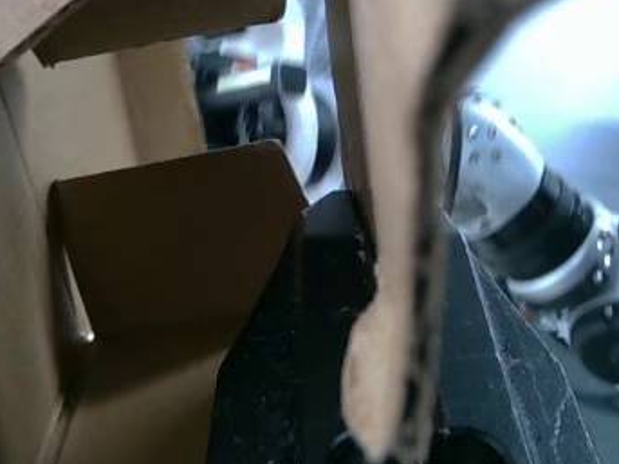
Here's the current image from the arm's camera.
Range to the spot at pixel column 228, row 448 (cm)? No need to be exact.
=> Around 6 centimetres
How far is the spot at pixel column 616, row 372 from me, looking through this camera (cm)? No need to be exact.
=> Around 39 centimetres
The spot at pixel column 462, row 150 — depth (cm)? No need to be exact.
=> Around 32 centimetres
Distance from camera to the spot at pixel column 500, row 176: does it exceed 80 centimetres?
=> No
Which is nearer to the camera, would you say: the spot at pixel column 545, row 361 or the spot at pixel column 509, row 139?
=> The spot at pixel column 545, row 361
